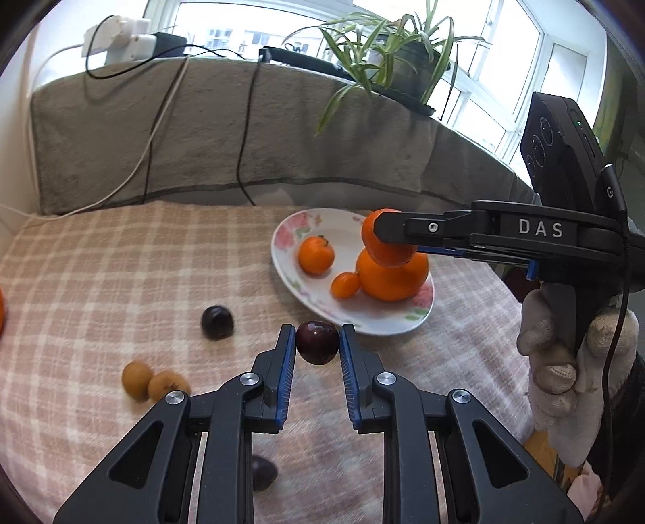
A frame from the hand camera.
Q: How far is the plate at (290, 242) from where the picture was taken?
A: approximately 25.2 centimeters
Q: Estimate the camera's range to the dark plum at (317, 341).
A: approximately 11.4 centimeters
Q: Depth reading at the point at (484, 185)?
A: approximately 48.3 centimeters
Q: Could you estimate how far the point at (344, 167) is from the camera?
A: approximately 36.5 centimeters
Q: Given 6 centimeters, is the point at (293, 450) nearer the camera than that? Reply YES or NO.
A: NO
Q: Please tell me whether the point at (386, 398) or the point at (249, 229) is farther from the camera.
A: the point at (249, 229)
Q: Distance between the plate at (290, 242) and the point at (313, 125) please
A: approximately 17.5 centimeters
